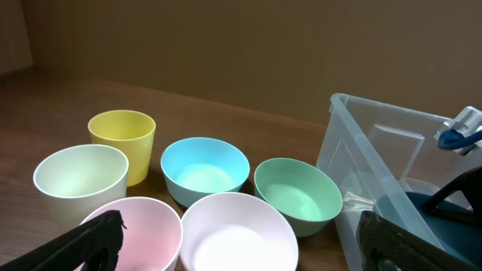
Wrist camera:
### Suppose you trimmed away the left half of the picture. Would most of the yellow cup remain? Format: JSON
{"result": "no"}

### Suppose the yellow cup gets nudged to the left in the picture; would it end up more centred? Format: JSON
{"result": "no"}

